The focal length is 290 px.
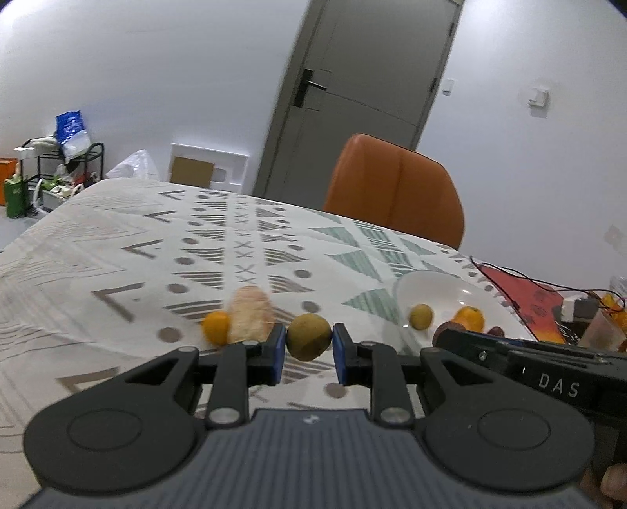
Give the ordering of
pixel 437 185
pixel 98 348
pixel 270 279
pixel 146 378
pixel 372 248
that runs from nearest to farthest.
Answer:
pixel 146 378
pixel 98 348
pixel 270 279
pixel 372 248
pixel 437 185

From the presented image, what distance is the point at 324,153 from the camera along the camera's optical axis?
1598 millimetres

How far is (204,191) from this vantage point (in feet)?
1.458

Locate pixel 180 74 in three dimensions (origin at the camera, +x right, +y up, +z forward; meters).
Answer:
(-0.710, 1.018, 1.234)

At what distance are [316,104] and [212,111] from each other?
579mm

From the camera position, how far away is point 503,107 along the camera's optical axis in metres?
0.944

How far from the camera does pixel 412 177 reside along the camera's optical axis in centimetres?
79.1

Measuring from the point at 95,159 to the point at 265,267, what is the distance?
172.4cm

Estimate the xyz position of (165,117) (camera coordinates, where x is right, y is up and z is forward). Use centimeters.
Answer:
(-81.1, 80.5, 134.1)

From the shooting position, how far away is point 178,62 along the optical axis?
1.190 m

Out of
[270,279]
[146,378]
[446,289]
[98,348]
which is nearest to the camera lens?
[146,378]

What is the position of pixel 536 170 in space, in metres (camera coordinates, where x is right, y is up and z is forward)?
(0.833, 0.334, 0.796)

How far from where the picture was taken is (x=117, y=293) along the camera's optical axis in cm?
20.0

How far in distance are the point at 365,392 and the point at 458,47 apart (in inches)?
75.51

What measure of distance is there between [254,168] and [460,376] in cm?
165.0

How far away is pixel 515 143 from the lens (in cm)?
89.5

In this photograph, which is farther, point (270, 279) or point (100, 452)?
point (270, 279)

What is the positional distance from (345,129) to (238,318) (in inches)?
62.08

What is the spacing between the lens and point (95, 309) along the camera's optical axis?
0.179 m

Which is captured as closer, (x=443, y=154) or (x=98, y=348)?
(x=98, y=348)

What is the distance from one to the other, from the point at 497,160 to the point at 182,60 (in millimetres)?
1639

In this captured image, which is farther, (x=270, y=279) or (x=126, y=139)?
(x=126, y=139)

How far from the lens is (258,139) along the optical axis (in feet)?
4.937
